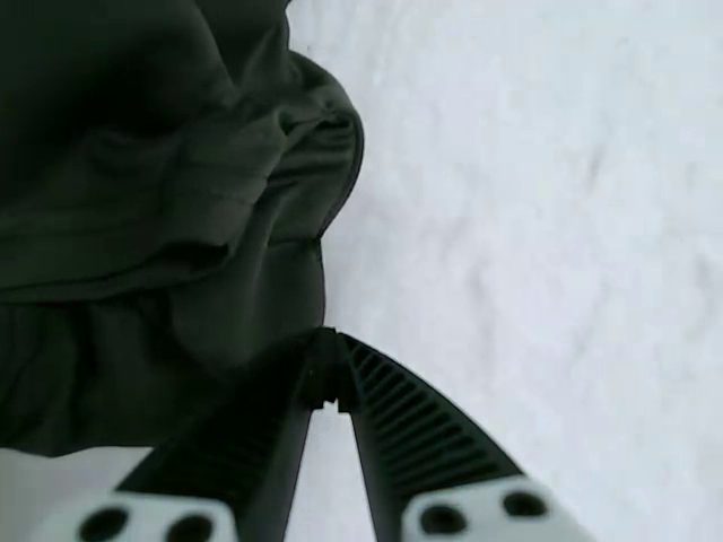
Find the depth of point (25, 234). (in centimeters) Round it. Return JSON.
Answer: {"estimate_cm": 11}
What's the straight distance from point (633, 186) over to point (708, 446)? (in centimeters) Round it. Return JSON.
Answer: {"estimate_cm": 7}
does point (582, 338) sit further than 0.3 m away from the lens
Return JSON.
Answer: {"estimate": false}
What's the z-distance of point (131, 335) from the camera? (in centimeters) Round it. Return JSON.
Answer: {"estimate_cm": 13}
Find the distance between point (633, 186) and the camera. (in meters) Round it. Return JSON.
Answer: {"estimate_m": 0.14}
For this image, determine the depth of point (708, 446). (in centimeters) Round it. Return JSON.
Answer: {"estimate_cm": 13}
